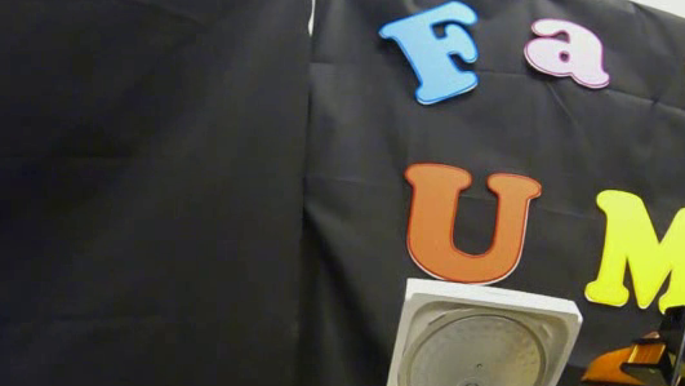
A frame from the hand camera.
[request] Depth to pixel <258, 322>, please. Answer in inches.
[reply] ~33.8 in
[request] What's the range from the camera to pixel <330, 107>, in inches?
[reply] ~41.3 in
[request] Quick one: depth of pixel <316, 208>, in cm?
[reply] ~100.8 cm
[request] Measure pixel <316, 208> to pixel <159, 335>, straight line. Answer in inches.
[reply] ~19.9 in
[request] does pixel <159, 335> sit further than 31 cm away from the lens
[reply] yes
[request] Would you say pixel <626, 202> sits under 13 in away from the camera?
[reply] no
